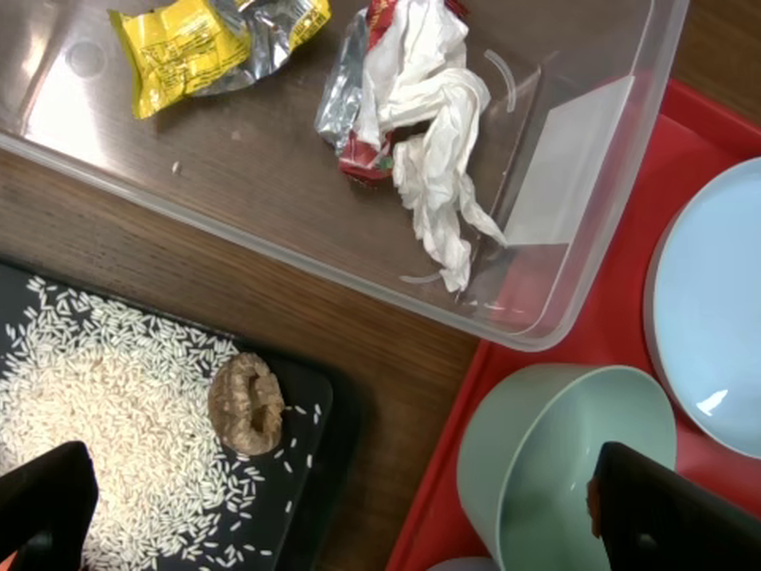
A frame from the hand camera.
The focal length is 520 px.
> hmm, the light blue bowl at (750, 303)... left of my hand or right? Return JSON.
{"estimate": "right"}
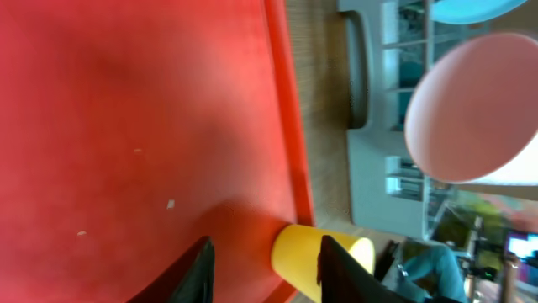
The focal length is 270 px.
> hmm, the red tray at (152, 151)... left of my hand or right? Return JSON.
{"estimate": "left"}
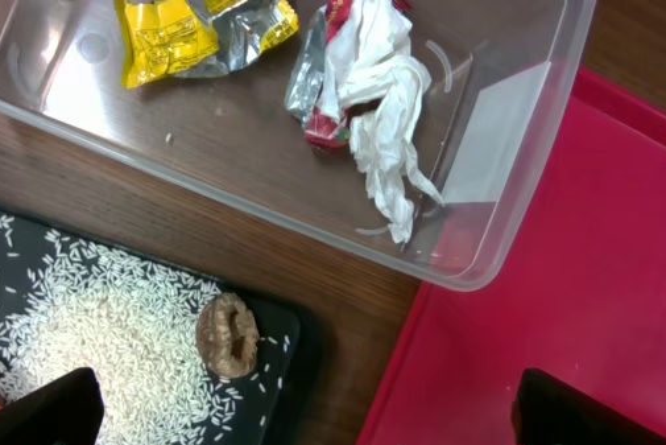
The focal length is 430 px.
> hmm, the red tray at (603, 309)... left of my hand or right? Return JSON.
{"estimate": "right"}
